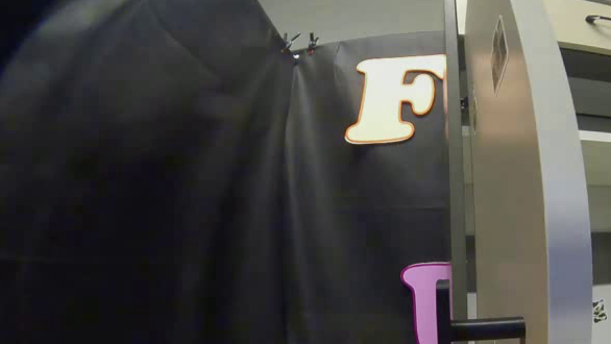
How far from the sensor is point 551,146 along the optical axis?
83mm

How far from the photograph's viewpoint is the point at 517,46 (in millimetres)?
106

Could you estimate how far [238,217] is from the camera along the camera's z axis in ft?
2.494

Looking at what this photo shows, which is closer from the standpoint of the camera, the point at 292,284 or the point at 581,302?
the point at 581,302

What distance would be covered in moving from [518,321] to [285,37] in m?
1.082

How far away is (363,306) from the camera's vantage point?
706 mm

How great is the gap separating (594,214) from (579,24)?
41.6cm

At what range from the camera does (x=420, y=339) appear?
618 millimetres

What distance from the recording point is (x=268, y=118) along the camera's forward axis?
2.943 feet

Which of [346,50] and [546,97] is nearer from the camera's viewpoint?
[546,97]

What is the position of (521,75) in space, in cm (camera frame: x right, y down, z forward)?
(7.4, -4.6, 10.2)

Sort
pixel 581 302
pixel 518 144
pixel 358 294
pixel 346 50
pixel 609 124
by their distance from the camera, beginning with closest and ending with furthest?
pixel 581 302 → pixel 518 144 → pixel 609 124 → pixel 358 294 → pixel 346 50

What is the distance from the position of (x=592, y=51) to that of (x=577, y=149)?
407 millimetres

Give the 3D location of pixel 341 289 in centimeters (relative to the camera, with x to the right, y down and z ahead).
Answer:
(7.4, 30.9, 74.0)

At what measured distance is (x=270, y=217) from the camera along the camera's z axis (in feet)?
2.689

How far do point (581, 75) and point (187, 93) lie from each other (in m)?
0.741

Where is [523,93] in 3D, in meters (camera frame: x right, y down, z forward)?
(0.074, -0.037, 0.101)

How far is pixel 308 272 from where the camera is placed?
78.8cm

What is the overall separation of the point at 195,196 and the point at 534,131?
0.672 meters

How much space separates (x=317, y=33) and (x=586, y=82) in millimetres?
797

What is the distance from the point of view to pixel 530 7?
10.5 cm

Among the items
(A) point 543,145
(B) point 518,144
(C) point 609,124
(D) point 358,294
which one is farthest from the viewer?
(D) point 358,294

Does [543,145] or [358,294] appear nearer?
[543,145]
